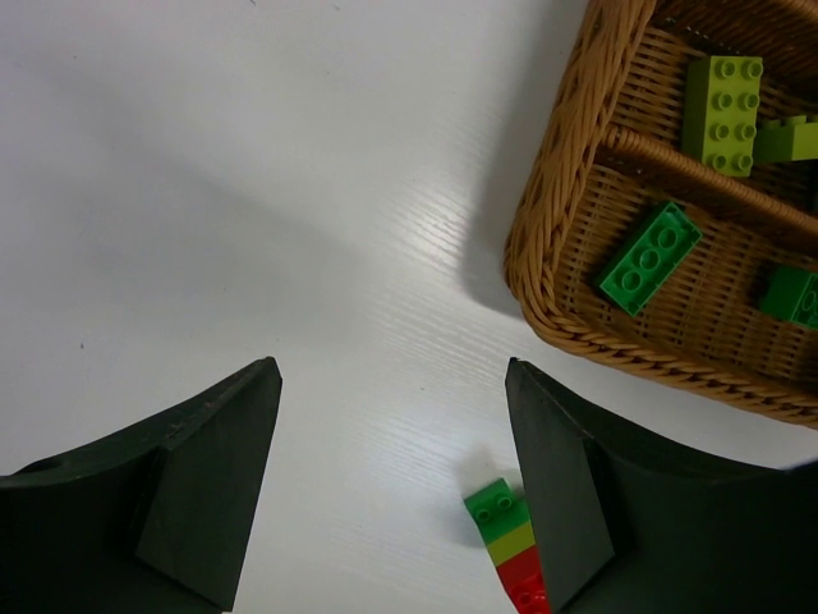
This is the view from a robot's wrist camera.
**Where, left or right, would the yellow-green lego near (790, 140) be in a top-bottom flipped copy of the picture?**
Right.

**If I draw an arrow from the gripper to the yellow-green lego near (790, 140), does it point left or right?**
Right.

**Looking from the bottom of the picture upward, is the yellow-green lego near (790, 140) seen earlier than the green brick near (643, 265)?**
No.

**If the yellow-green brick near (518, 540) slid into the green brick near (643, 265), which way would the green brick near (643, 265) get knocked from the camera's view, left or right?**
Right.

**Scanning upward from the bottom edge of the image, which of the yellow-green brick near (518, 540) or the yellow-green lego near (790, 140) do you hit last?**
The yellow-green lego.

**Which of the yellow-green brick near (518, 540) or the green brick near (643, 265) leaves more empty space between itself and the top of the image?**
The yellow-green brick.

